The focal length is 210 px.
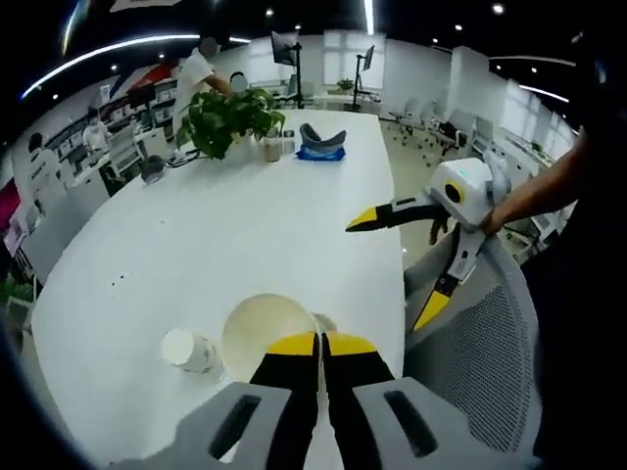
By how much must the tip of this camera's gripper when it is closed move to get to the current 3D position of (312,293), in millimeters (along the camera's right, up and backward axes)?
(-8, -47, -211)

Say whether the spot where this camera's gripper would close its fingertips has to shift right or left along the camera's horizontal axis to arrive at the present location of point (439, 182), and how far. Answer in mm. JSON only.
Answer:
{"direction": "right", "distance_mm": 134}

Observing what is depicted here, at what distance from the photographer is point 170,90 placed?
11.161 feet

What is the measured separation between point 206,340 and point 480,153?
10.728 ft

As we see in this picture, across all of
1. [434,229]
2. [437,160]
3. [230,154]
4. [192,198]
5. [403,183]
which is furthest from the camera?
[437,160]

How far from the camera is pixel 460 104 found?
3.01m

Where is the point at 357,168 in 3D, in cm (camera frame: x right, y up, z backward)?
(13.3, 22.8, -68.5)

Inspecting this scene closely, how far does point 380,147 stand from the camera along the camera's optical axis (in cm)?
88.2

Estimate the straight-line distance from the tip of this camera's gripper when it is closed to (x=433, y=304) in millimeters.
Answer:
141

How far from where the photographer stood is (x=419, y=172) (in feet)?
8.21

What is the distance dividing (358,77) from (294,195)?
8.798 feet

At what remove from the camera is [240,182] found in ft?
2.00

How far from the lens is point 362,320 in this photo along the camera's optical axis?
0.979ft

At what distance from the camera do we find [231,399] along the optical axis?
0.05 meters

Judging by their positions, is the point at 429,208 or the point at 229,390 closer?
the point at 229,390

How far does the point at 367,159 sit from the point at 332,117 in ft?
2.74

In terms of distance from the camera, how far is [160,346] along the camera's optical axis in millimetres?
233

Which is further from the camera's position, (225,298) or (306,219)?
(306,219)

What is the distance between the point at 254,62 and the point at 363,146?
5643 mm

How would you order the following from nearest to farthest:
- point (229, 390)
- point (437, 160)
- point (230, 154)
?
point (229, 390)
point (230, 154)
point (437, 160)

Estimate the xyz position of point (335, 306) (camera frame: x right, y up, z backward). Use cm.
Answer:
(2.7, -11.6, -31.7)

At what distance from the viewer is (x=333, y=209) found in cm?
50.7

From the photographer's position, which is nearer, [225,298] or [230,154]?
[225,298]

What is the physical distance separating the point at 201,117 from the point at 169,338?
2.006ft

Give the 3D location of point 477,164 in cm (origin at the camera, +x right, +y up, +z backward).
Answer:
(17.4, 7.7, -16.7)

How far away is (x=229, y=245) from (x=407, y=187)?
87.27 inches

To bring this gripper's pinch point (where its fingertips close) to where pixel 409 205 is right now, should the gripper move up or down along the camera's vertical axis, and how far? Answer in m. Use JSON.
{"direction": "up", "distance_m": 0.088}
